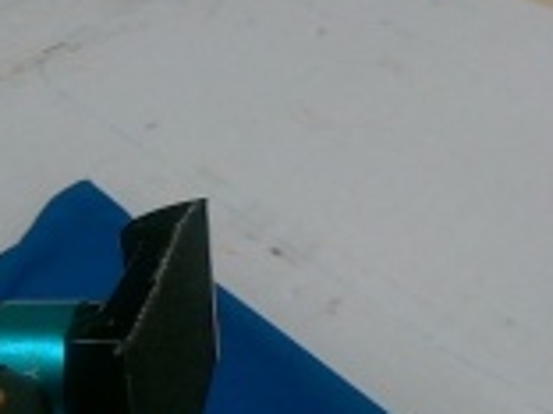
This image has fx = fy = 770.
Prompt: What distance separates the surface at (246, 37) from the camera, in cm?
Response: 38.4 cm

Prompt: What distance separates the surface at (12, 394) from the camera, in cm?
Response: 7.2 cm

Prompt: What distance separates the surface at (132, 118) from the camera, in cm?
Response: 33.9 cm

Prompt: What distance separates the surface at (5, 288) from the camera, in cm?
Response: 26.4 cm

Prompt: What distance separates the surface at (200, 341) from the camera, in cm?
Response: 10.3 cm

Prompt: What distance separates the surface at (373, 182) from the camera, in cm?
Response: 29.6 cm

